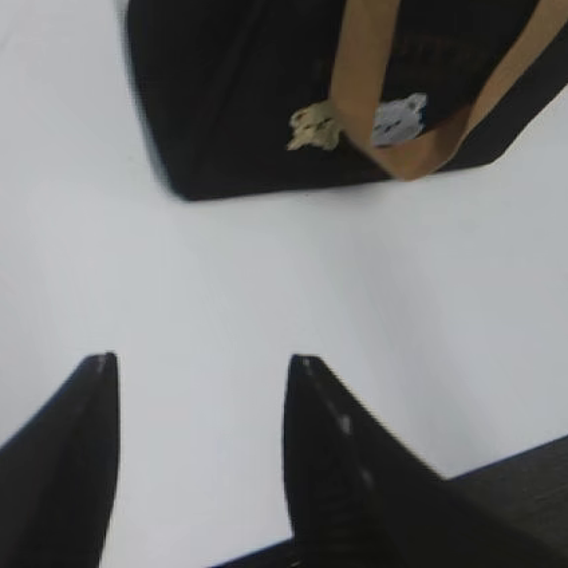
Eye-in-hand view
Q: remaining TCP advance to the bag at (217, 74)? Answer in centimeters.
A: 18.5 cm.
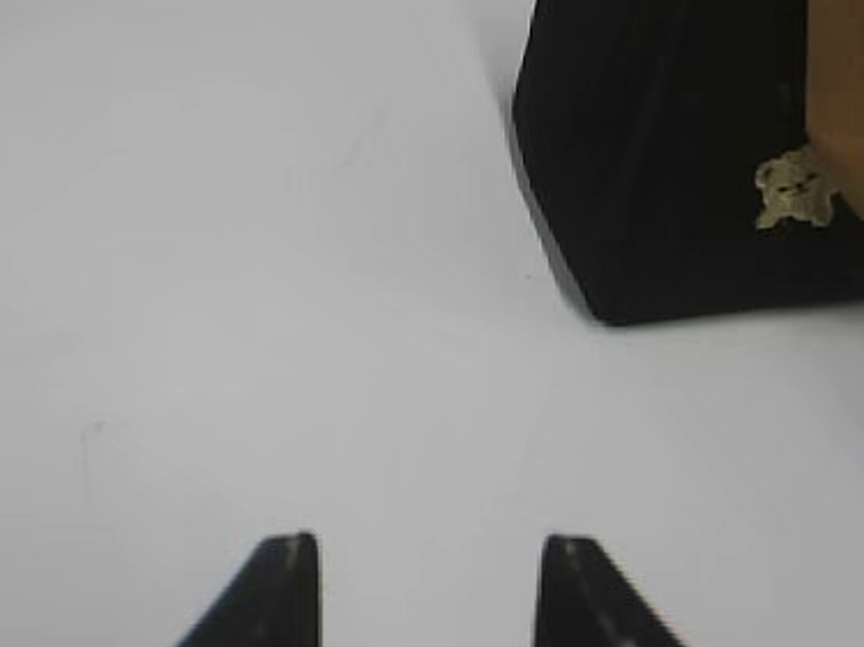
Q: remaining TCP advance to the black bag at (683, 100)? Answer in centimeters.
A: 26.5 cm.
